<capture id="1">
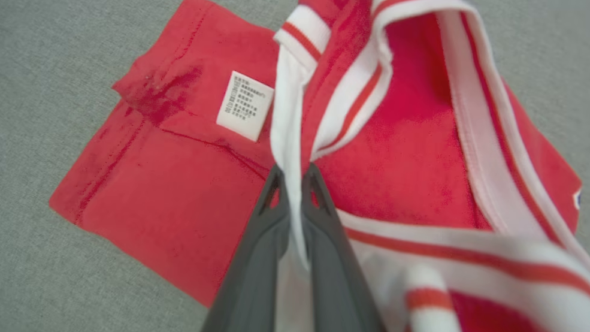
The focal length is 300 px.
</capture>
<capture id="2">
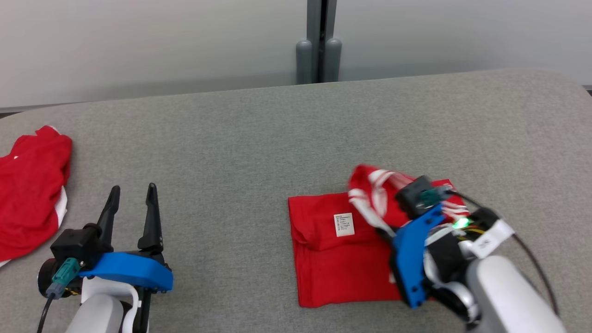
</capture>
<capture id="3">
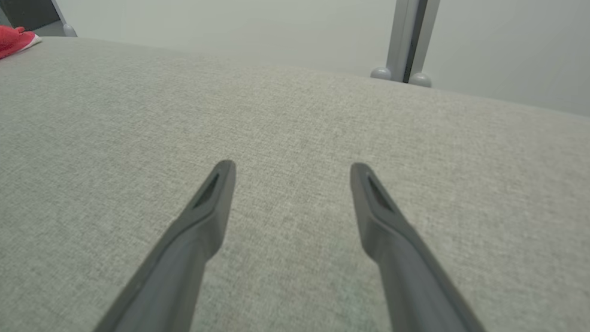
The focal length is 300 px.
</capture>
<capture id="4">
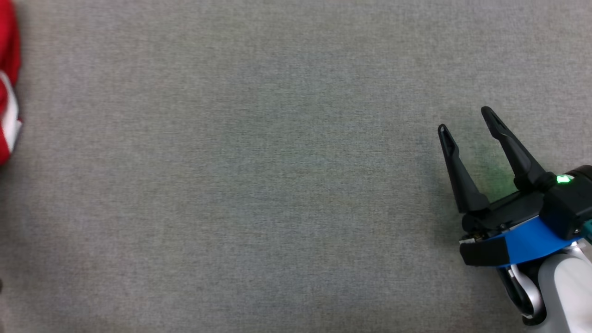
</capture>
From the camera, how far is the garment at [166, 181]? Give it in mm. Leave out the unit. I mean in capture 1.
169
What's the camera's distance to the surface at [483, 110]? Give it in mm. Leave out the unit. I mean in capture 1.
160
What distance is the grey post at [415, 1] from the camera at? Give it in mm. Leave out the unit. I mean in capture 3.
458
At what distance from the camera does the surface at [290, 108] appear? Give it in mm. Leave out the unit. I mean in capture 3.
223
